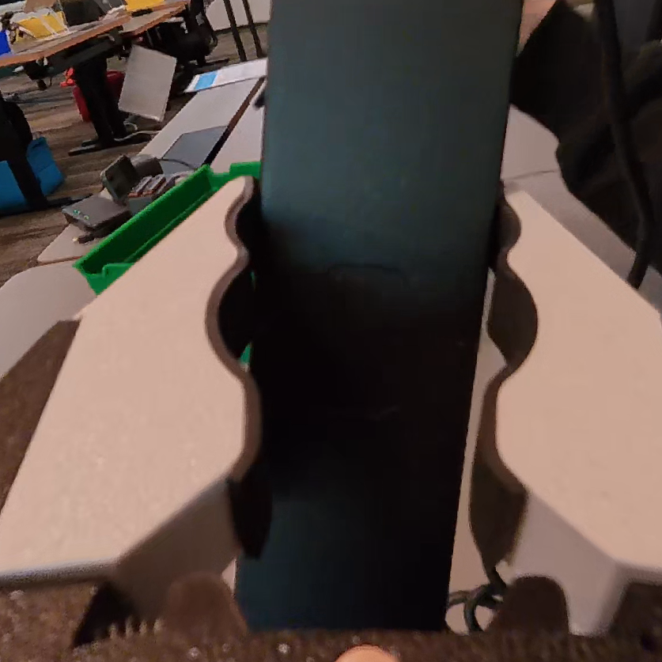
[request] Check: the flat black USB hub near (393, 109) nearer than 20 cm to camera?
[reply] Yes
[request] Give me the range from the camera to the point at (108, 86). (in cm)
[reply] It's roughly 430.8 cm from the lens.
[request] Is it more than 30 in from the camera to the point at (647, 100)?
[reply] No
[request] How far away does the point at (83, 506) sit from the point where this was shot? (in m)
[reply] 0.073 m.
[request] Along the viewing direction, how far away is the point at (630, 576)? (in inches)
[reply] The camera is 2.5 in from the point at (630, 576).
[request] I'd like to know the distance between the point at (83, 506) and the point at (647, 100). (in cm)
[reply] Estimated: 43.7 cm.
